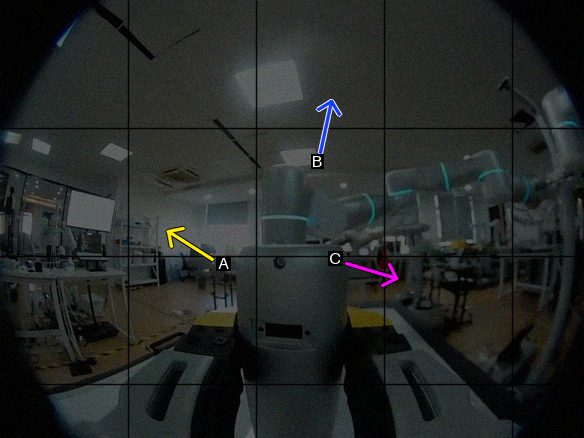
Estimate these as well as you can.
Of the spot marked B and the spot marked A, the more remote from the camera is the spot marked A.
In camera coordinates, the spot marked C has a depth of 14 ft.
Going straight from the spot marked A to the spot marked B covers 16 ft.
